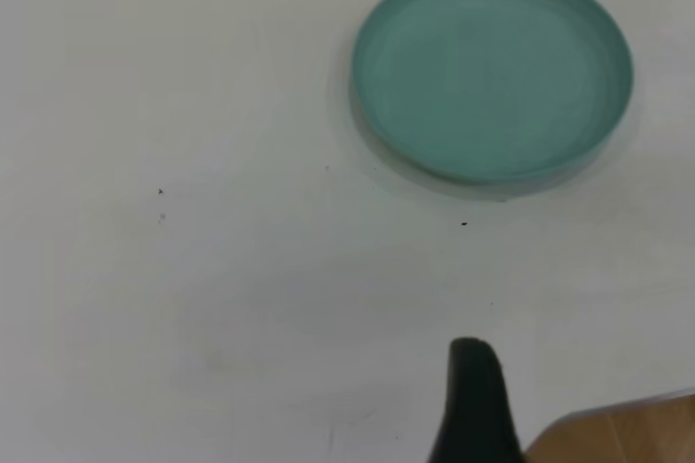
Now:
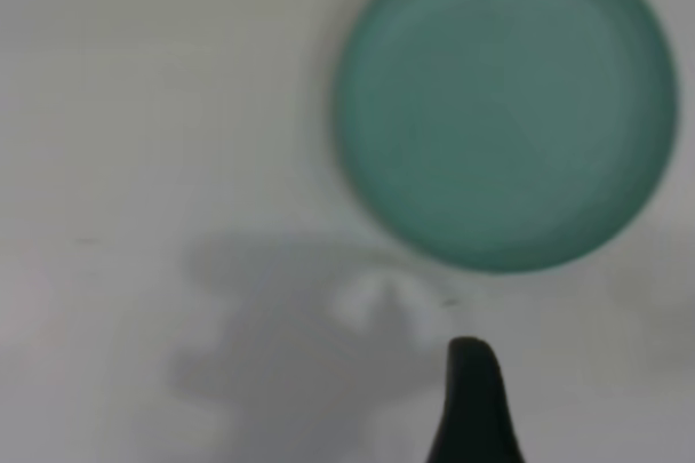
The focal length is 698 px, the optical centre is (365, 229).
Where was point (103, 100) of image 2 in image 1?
[178, 96]
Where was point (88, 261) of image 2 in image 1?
[157, 205]
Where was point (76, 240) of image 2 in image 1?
[148, 191]
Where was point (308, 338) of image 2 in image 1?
[340, 255]
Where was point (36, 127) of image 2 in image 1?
[125, 117]
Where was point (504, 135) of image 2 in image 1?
[497, 97]
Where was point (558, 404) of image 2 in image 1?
[575, 300]
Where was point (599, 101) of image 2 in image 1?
[573, 69]
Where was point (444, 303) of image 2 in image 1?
[458, 222]
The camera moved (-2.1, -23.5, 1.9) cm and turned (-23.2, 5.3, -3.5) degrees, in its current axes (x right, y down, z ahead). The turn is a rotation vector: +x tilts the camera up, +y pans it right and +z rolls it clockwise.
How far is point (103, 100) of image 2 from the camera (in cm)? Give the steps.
Same point in image 1: (178, 96)
Lens distortion: small
Corrected for the turn = (178, 96) rotated by (23.2, -5.3, 3.5) degrees = (83, -270)
Parallax in y = -270 - 100 = -370 px
Pixels from centre = -270 - 229 = -499 px
Depth = (focal length * move down - pixels from centre * move ahead) / parallax = (698 * (-23.5) - (-499) * 1.9) / (-370) = (-16403 - (-948.1)) / (-370) = -15454.9 / (-370) = 41.8 cm
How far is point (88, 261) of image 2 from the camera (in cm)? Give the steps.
Same point in image 1: (157, 205)
Lens distortion: small
Corrected for the turn = (157, 205) rotated by (23.2, -5.3, 3.5) degrees = (68, -123)
Parallax in y = -123 - 261 = -384 px
Pixels from centre = -123 - 229 = -352 px
Depth = (focal length * move down - pixels from centre * move ahead) / parallax = (698 * (-23.5) - (-352) * 1.9) / (-384) = (-16403 - (-668.8)) / (-384) = -15734.2 / (-384) = 41.0 cm
